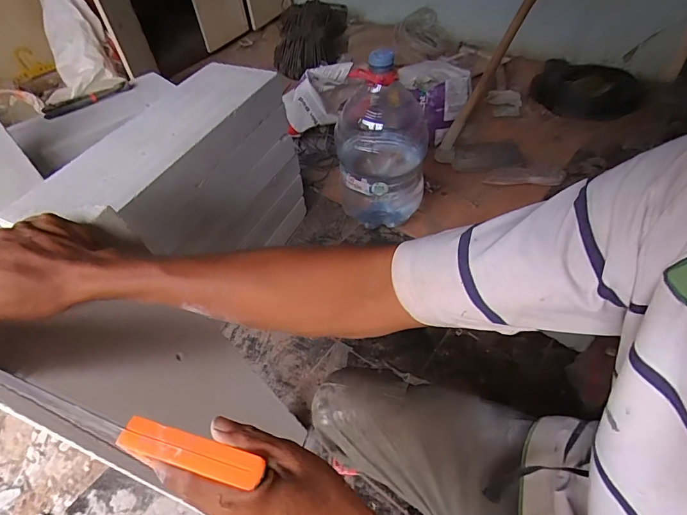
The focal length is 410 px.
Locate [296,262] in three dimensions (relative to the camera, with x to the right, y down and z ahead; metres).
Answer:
(-0.041, 0.005, 0.353)

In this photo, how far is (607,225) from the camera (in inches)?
9.24

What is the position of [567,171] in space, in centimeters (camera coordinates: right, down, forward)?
(71.9, -27.7, 130.8)

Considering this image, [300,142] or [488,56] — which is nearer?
[300,142]

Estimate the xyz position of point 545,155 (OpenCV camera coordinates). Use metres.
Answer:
(0.680, -0.342, 1.371)

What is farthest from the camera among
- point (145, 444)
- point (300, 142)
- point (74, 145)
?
point (300, 142)

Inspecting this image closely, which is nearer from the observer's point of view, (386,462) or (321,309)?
(321,309)

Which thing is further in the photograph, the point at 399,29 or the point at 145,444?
the point at 399,29

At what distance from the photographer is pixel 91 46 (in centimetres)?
170.8

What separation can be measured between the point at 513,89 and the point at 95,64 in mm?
1733

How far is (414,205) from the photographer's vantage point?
120.7cm

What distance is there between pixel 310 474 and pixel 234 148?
74.5cm

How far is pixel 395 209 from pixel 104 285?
0.928 metres

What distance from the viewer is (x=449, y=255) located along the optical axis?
0.982 feet

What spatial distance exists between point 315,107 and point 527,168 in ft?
2.426

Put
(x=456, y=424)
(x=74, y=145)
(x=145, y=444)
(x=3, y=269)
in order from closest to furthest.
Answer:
(x=145, y=444), (x=3, y=269), (x=456, y=424), (x=74, y=145)

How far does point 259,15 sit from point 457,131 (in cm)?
145.6

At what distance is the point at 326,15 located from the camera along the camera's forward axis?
2.032m

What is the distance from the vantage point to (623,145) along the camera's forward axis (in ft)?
4.433

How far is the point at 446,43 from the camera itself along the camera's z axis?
227.2 cm

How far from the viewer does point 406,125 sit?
1.062 m

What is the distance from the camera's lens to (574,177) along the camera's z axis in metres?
1.328

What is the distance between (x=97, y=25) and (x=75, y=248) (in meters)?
1.840
